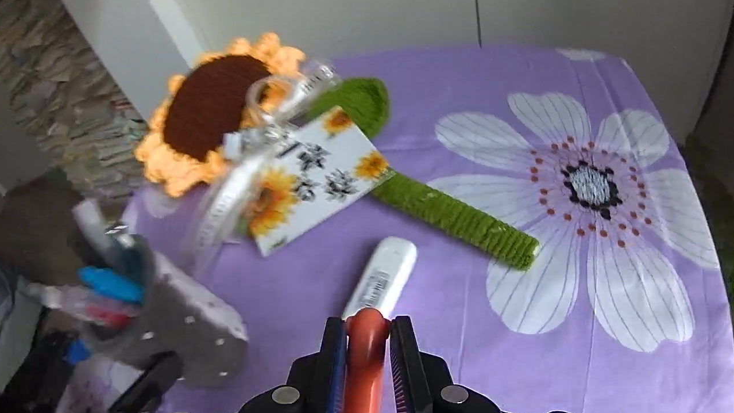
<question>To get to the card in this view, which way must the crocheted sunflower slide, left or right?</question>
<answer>right</answer>
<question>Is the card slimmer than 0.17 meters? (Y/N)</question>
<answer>Y</answer>
